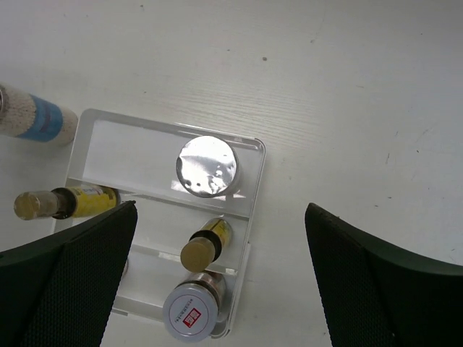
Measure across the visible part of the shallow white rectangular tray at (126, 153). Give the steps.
True span ≈ 27.2 cm
Edge pixels: (137, 315), (175, 124)
Apparent span = √((175 − 137)² + (315 − 124)²) = 195 px
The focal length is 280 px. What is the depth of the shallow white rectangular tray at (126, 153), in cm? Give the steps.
Depth = focal length × true span ÷ apparent span = 280 × 27.2 ÷ 195 = 39.1 cm
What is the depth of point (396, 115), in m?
0.402
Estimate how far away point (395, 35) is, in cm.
40.6
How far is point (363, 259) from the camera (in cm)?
8.3
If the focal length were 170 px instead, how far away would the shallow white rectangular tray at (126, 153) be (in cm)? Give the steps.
Depth = focal length × true span ÷ apparent span = 170 × 27.2 ÷ 195 = 23.7 cm
